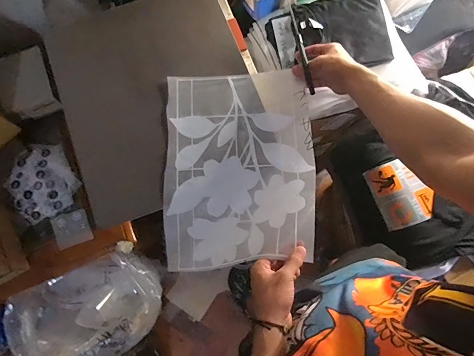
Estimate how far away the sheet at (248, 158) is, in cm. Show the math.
Opposite edges: (230, 75), (230, 266)
Physical size ≈ 35.4 cm
Apparent size = 266 - 75 = 191 px
Focal length ≈ 310 px
Distance from the camera = focal length × physical size / apparent size = 310 × 35.4 / 191 = 57.5 cm
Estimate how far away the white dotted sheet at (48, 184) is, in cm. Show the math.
Opposite edges: (29, 145), (64, 212)
Physical size ≈ 21.5 cm
Apparent size = √((64 - 29)² + (212 - 145)²) = 76 px
Distance from the camera = focal length × physical size / apparent size = 310 × 21.5 / 76 = 87.7 cm
